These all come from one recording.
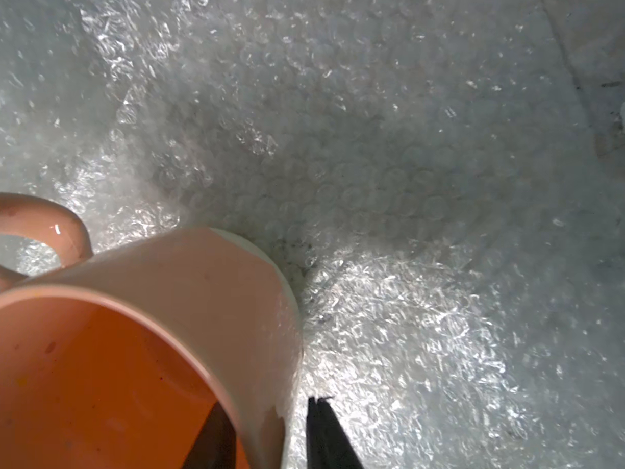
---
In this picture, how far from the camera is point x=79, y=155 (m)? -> About 0.161 meters
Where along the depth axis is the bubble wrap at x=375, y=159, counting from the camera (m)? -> About 0.153 meters
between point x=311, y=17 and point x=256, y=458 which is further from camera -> Point x=311, y=17
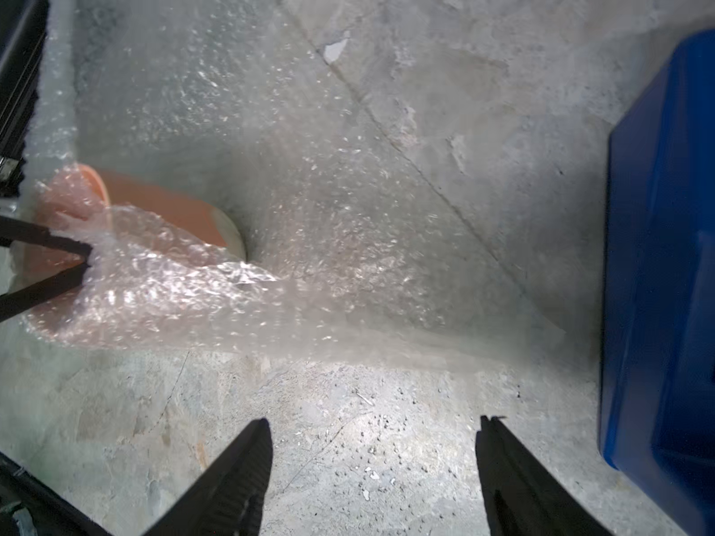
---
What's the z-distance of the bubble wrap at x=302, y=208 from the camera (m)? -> About 0.223 meters
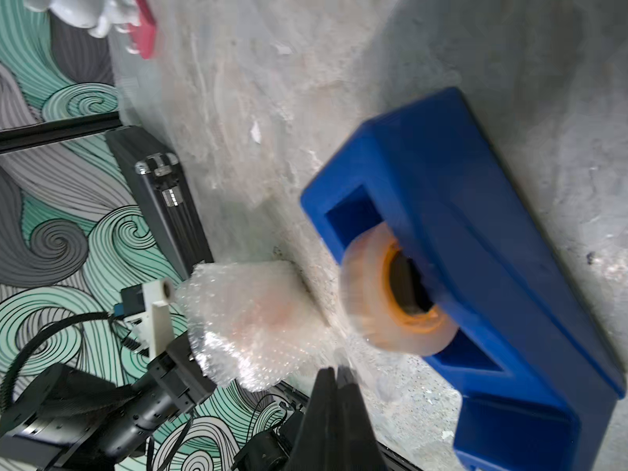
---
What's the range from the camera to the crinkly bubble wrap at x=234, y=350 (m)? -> About 0.232 meters
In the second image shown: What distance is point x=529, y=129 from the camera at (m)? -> About 0.169 meters
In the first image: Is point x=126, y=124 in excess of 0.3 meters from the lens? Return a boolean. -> False
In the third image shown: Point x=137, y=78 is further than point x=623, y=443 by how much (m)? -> About 0.314 meters
